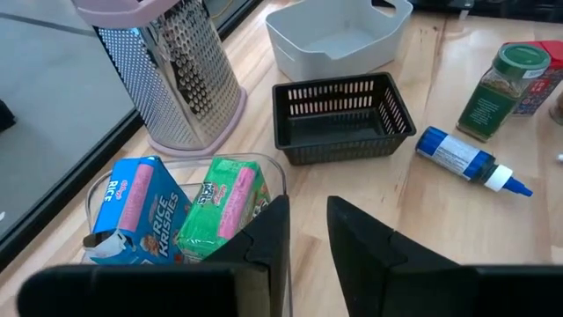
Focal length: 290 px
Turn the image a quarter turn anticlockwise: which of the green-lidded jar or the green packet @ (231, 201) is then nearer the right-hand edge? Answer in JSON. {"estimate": "the green packet"}
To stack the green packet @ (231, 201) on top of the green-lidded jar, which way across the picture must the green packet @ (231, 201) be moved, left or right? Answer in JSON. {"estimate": "right"}
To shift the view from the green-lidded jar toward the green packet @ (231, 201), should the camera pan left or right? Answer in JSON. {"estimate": "left"}
